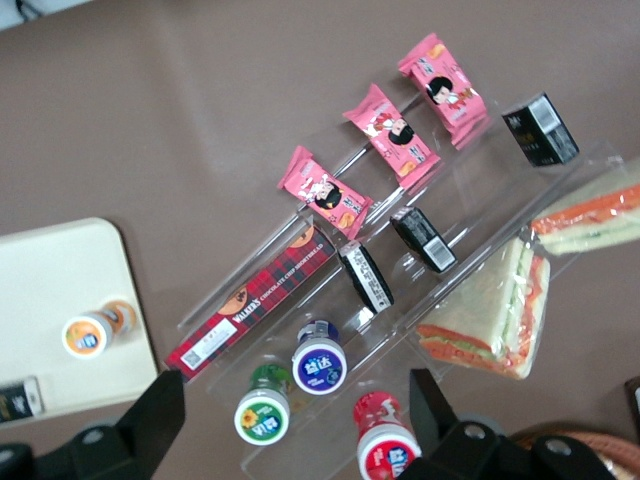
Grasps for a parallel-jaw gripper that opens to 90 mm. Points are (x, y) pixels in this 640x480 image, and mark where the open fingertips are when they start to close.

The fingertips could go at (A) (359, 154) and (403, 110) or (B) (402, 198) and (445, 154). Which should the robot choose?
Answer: A

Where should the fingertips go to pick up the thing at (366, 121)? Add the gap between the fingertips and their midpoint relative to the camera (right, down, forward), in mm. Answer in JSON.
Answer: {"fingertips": [[363, 159], [412, 118]], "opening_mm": 82, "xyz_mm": [82, -131, 498]}

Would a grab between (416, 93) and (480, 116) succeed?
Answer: No

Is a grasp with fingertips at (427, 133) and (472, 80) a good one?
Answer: Yes

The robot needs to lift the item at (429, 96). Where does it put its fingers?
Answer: [[422, 128], [475, 81]]

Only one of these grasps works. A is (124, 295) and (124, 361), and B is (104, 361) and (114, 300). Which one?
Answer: B

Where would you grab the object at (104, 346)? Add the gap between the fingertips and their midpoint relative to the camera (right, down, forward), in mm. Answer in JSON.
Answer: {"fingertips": [[82, 304], [115, 352]], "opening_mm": 75, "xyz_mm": [-292, 115, 496]}

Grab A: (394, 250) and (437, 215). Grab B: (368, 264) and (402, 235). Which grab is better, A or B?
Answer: A

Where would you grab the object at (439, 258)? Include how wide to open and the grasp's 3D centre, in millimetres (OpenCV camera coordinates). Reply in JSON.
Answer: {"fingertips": [[401, 252], [437, 223]], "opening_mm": 51, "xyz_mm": [107, -3, 434]}

